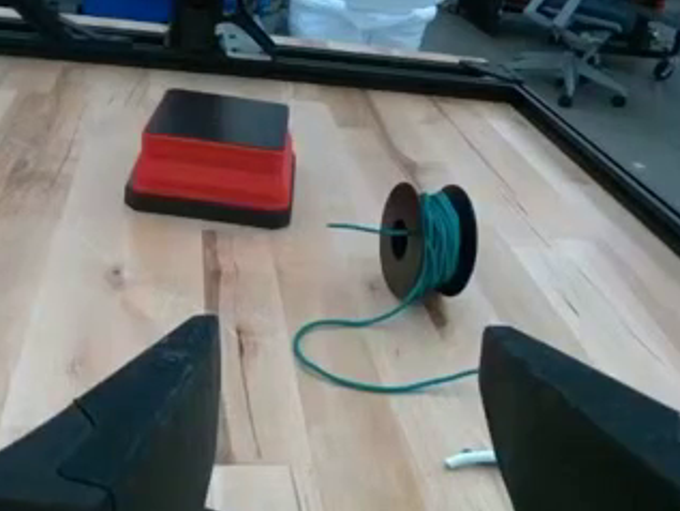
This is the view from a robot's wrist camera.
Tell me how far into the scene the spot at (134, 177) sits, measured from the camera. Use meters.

0.453 meters.

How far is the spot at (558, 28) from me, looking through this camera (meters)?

3.566 meters.

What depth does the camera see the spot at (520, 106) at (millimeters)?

794 millimeters.

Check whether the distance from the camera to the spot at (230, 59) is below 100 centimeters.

Yes.

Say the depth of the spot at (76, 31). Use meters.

0.690 meters.

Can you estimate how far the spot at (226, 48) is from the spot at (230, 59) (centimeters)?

1.9 centimeters.

